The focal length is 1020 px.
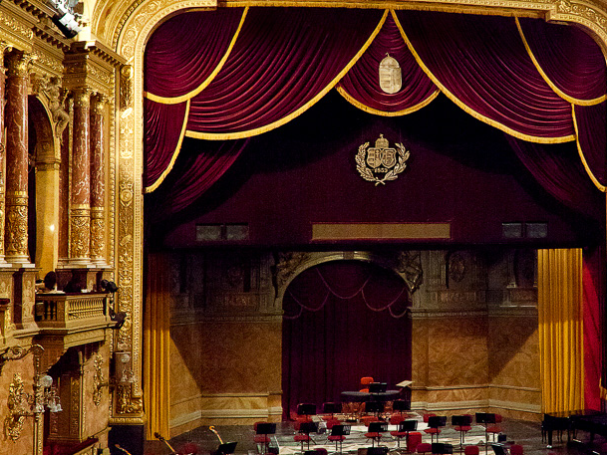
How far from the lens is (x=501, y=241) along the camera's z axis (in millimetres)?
26072

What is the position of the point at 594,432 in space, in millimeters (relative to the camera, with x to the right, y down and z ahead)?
(7124, 5045, 24222)

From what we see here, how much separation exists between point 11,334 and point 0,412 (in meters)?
1.38

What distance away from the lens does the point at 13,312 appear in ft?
62.1

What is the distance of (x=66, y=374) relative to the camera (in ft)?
70.8

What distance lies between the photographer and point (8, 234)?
760 inches

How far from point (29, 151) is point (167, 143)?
5042mm

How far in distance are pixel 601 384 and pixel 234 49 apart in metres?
13.0

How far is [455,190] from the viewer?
2628cm

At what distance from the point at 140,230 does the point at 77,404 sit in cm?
486

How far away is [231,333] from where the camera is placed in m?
30.1

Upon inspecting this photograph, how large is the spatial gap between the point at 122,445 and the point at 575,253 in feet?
43.3

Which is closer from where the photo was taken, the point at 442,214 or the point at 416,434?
the point at 416,434

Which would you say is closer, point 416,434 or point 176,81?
point 416,434

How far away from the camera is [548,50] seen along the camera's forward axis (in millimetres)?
26486

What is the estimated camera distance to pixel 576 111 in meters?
26.2

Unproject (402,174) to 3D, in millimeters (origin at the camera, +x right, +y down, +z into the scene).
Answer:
(2562, -1363, 26232)

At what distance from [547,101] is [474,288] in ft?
22.8

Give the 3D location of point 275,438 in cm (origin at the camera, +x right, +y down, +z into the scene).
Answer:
(-69, 549, 2667)

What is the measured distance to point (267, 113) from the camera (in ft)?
82.3
